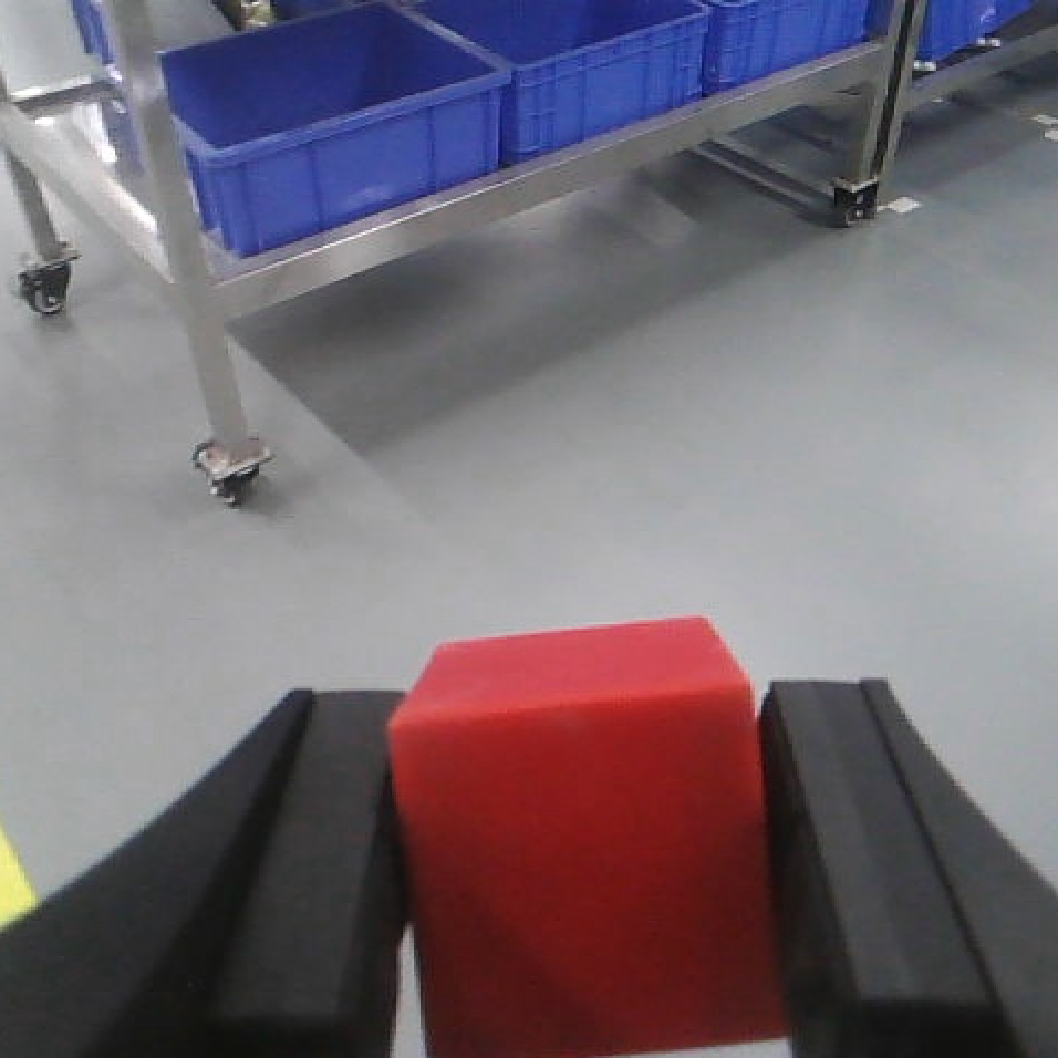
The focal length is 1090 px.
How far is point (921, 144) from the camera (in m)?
2.645
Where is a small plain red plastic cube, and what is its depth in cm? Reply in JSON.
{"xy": [576, 769], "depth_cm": 10.0}
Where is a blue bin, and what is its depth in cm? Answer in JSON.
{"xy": [275, 160], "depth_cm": 140.5}
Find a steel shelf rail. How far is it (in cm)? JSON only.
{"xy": [54, 156], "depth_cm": 166.3}
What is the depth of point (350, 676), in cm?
139.6
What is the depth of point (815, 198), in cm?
242.4
